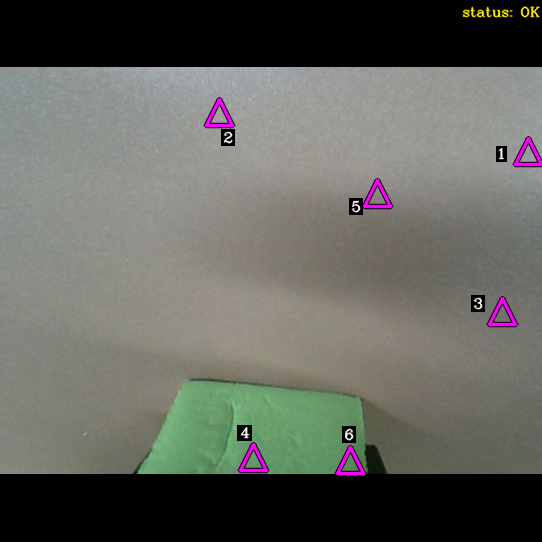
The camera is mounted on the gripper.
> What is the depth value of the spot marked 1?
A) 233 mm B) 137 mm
B
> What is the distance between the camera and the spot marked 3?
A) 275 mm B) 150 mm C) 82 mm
B
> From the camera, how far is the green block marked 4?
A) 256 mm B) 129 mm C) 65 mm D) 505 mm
B
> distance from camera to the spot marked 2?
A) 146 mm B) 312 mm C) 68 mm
A
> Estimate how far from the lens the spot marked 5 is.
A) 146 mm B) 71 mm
A
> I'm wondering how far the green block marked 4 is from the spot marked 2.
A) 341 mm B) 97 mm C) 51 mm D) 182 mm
B
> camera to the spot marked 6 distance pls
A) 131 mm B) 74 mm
A
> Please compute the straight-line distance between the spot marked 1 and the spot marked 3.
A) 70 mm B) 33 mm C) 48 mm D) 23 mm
C
